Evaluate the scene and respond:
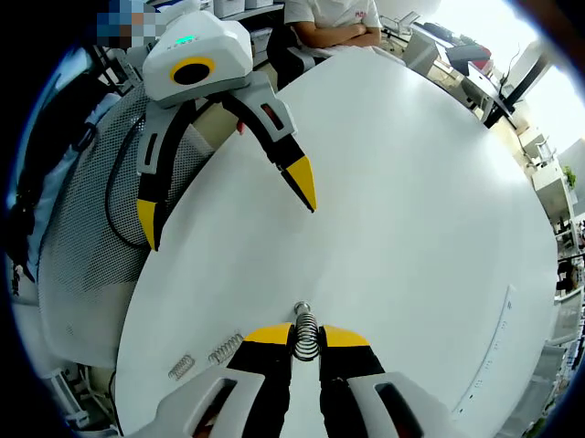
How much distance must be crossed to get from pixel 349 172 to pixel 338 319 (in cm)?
18.0

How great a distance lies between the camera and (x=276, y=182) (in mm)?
228

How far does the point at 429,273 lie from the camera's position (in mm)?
210

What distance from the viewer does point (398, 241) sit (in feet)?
0.714

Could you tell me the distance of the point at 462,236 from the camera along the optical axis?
0.224 m

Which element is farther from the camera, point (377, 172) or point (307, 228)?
point (377, 172)

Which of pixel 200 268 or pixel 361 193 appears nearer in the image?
pixel 200 268

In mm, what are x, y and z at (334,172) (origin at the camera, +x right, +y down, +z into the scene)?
(40, -76, 234)

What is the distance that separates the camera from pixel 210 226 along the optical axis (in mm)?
213

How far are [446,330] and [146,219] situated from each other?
37.3 cm

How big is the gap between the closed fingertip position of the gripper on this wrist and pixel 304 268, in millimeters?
84

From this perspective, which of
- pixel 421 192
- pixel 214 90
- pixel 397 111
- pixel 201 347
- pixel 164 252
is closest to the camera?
pixel 214 90

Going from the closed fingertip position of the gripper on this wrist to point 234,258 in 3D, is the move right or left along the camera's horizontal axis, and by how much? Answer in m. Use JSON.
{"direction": "left", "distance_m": 0.080}

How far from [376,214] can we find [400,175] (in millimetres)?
78

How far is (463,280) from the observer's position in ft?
0.683

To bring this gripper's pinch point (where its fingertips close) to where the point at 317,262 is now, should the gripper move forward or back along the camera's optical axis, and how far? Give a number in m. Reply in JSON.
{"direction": "forward", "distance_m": 0.083}

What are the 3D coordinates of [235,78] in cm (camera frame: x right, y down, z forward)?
(-4.4, -10.2, 9.1)

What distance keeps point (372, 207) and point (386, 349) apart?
0.579 feet

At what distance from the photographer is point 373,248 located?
214mm

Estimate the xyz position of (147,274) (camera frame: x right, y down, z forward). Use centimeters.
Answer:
(-20.8, 5.5, 19.4)

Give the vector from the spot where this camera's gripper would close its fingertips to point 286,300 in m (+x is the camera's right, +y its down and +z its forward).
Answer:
(-0.021, 0.011, 0.073)

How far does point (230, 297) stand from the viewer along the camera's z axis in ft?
0.642

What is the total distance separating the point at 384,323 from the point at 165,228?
0.298 meters

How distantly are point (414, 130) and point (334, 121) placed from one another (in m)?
0.151

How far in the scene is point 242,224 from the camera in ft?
0.705

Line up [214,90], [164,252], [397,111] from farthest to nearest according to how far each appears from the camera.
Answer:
[397,111]
[164,252]
[214,90]

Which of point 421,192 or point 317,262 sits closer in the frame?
point 317,262
